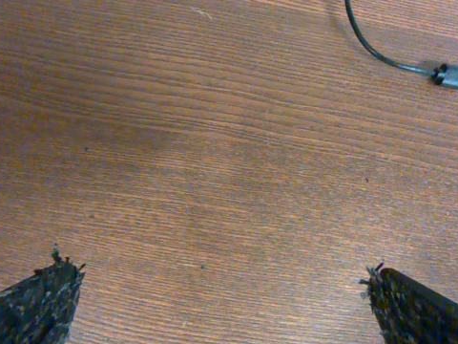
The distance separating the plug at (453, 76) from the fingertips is 22.3 centimeters.
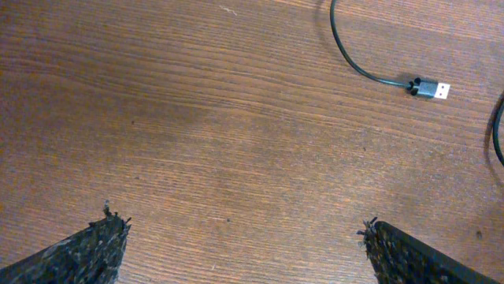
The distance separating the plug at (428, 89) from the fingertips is 20.0 centimeters.
